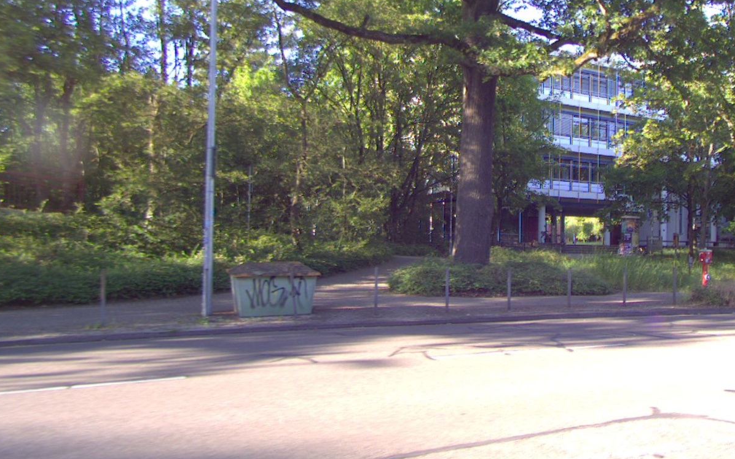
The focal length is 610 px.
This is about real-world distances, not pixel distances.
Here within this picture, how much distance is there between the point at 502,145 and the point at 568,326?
2464 centimetres

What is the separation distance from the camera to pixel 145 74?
15.5 metres

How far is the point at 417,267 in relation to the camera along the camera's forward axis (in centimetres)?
1575

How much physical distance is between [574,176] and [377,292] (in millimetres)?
47083

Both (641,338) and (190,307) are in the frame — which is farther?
(190,307)

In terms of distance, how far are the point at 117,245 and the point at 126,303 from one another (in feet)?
15.1

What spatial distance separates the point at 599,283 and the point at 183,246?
37.7 feet

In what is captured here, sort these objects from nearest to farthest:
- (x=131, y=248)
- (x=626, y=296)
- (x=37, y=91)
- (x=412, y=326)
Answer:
1. (x=412, y=326)
2. (x=626, y=296)
3. (x=131, y=248)
4. (x=37, y=91)

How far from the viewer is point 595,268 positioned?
17702 mm

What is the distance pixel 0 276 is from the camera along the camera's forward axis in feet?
42.8

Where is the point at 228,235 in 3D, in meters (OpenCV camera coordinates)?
(-4.15, 0.18, 19.17)

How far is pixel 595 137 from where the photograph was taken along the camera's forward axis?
57.9 m

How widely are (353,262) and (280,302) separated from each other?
25.1 feet

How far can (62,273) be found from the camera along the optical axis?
1378 cm

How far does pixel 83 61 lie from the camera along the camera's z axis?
13.1 meters

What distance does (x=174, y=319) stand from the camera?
36.0ft

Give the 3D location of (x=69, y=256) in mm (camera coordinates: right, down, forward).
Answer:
(-6823, 614, 15153)

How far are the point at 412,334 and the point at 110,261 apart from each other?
28.5 ft

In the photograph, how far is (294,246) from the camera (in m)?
18.3

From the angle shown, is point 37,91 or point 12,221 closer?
point 12,221

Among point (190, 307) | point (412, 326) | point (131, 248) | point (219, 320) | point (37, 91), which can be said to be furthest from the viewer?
point (37, 91)

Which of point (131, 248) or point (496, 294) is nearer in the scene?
point (496, 294)

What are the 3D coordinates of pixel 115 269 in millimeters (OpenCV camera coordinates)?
(-5473, 848, 14208)
